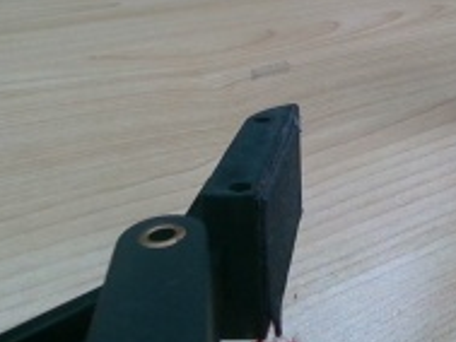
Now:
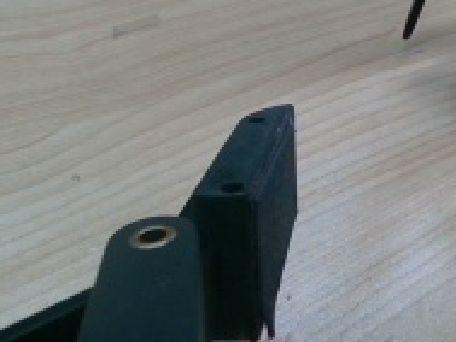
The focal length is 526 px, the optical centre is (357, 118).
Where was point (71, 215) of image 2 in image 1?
hidden
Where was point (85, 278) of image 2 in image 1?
hidden
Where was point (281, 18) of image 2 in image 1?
[392, 70]
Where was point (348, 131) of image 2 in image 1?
out of view
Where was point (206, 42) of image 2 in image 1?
[330, 88]
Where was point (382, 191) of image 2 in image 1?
out of view
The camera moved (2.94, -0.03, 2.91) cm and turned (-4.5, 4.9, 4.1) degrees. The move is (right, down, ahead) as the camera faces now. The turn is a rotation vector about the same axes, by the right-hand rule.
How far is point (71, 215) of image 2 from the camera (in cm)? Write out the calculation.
Same point in image 1: hidden, so can't triangulate
Depth by eye ≈ 15.7 cm
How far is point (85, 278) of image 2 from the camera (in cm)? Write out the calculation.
Same point in image 1: hidden, so can't triangulate
Depth by eye ≈ 14.3 cm
